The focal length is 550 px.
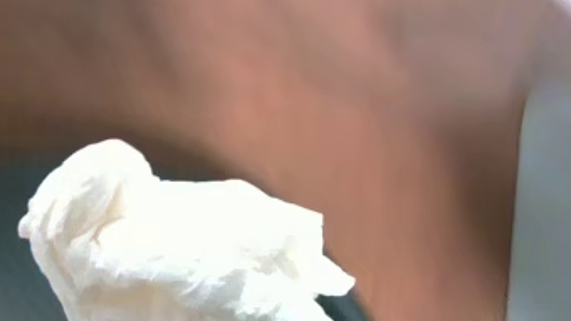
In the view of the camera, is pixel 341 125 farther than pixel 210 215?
Yes

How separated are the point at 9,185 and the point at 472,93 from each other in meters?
0.29

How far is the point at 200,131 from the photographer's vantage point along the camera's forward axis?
0.23 meters

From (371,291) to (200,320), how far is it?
212 millimetres

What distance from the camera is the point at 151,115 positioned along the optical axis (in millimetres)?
216

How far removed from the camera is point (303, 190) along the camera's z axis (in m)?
0.27

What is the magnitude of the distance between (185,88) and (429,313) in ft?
0.64

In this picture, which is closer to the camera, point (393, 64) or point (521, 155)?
point (393, 64)

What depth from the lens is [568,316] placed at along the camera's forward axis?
1.129ft

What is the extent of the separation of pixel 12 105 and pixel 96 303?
0.11 m

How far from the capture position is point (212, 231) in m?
0.10

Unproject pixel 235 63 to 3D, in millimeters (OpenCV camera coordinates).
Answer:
(-23, -43, 245)

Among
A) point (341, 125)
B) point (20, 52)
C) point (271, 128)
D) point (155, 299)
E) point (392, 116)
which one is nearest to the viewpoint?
point (155, 299)

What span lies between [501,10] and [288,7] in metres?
0.19

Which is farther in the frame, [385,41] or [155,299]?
[385,41]

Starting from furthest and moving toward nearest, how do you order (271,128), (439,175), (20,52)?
1. (439,175)
2. (271,128)
3. (20,52)

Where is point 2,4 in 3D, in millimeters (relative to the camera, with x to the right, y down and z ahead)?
(-98, -54, 181)

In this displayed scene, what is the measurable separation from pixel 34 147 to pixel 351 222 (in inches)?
6.42

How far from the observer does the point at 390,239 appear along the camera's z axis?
304mm

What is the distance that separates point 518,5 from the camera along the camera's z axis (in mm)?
408

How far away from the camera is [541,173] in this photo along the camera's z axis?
0.38 metres

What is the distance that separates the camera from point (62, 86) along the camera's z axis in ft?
0.63

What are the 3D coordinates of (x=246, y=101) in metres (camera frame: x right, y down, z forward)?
(-0.019, -0.026, 0.247)
